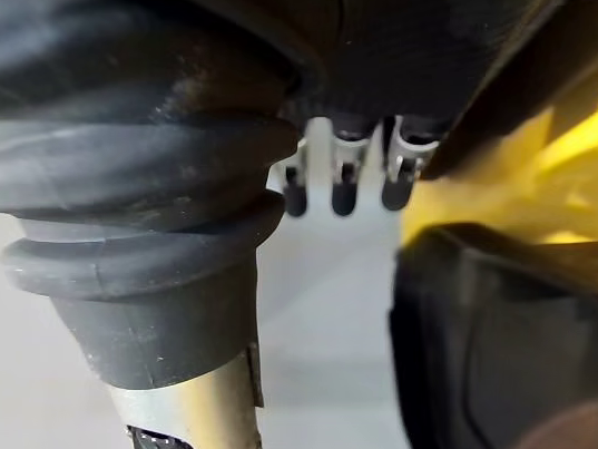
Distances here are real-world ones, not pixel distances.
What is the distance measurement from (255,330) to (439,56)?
68 millimetres

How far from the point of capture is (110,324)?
0.056m

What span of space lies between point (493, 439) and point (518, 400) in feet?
0.060

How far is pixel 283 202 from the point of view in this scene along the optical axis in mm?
70

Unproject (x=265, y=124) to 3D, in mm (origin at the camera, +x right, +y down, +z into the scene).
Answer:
(-5, -16, 56)

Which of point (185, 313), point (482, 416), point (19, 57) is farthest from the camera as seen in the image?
point (482, 416)

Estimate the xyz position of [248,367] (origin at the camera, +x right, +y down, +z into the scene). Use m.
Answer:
(-0.011, 0.032, 0.073)

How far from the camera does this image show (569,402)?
9.0 cm

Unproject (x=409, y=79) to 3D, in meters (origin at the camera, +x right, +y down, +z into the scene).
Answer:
(0.024, -0.031, 0.076)

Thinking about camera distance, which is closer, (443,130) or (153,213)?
(153,213)

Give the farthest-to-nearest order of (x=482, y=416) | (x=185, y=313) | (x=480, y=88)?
(x=482, y=416) > (x=480, y=88) > (x=185, y=313)

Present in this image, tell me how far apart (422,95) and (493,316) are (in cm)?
8.7

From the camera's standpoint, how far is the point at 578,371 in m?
0.089

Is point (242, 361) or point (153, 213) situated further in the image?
point (242, 361)

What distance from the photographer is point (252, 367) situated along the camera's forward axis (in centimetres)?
7.5

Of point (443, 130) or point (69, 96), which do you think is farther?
point (443, 130)

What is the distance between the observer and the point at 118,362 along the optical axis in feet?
0.195

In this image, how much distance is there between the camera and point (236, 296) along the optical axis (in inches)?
2.49

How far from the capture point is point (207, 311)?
0.060 m

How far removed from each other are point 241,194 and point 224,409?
47mm

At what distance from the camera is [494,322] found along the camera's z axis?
12.1 centimetres

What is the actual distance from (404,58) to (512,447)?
12.0cm
